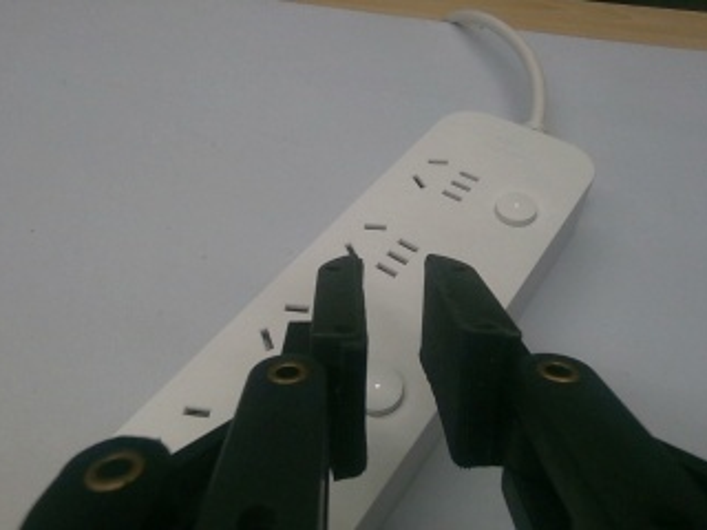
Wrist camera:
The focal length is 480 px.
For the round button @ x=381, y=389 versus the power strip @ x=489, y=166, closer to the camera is the round button.
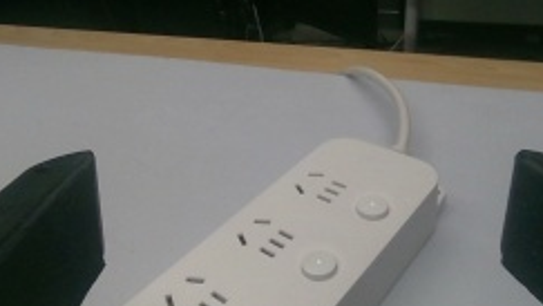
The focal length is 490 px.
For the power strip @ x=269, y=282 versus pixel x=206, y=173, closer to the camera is the power strip @ x=269, y=282.
